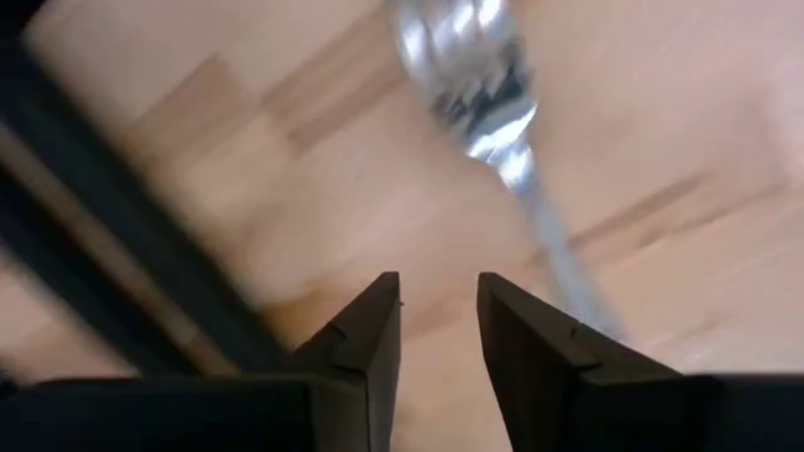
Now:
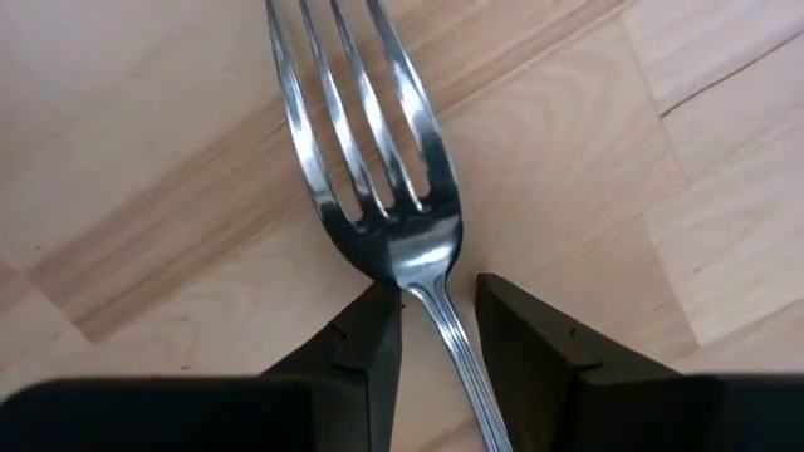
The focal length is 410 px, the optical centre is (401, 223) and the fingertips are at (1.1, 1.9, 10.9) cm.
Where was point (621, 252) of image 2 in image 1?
[714, 99]
